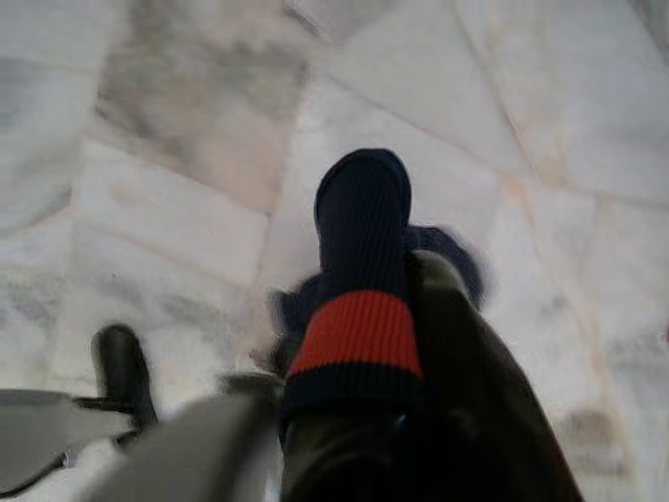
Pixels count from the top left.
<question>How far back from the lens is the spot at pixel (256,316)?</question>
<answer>~646 mm.</answer>
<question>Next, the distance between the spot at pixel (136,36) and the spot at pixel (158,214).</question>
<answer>~285 mm.</answer>
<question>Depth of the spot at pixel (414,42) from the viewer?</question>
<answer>~655 mm.</answer>
